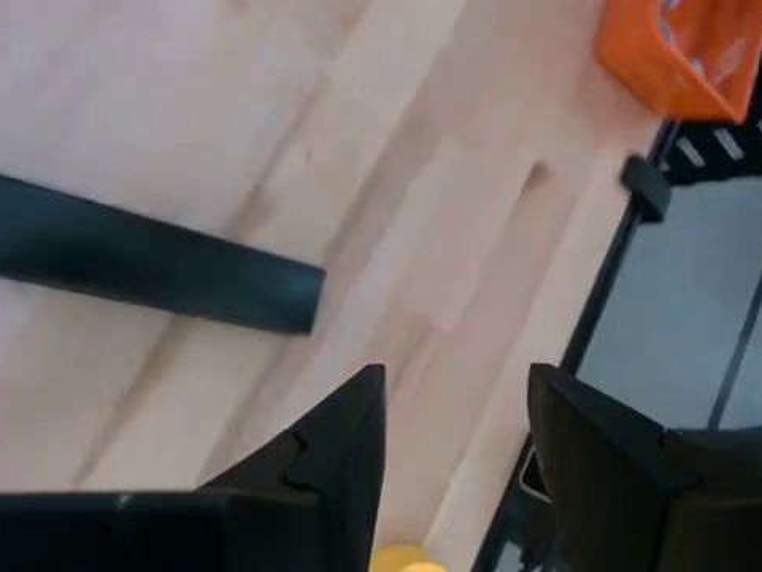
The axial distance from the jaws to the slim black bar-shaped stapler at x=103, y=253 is 7.0 cm.
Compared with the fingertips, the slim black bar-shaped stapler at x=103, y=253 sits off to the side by 11.3 cm left.
